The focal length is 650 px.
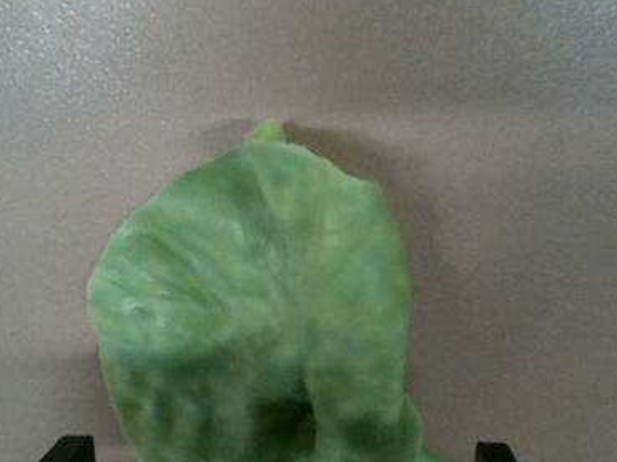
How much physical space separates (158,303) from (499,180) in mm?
86

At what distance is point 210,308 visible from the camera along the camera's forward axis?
151 mm

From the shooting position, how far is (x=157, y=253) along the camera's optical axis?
0.489 feet

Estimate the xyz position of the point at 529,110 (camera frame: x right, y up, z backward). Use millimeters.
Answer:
(52, 28, -149)

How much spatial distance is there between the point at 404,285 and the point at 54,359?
0.302 feet

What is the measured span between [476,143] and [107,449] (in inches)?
4.92

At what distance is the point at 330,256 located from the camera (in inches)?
5.34

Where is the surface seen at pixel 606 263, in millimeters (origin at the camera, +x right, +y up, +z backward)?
(76, -8, -161)

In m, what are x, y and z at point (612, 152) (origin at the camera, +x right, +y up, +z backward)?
(0.073, 0.019, -0.152)

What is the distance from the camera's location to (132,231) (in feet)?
0.490

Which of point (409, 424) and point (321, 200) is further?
point (409, 424)

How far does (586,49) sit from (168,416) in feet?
0.428

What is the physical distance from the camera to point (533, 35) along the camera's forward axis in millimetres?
144

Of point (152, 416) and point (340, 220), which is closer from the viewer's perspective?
point (340, 220)

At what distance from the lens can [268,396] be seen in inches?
6.06

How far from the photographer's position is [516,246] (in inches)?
6.26

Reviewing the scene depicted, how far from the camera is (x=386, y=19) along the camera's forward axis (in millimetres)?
143

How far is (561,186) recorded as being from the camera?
0.508ft

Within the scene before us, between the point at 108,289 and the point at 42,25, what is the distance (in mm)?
61

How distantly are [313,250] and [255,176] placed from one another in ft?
0.067
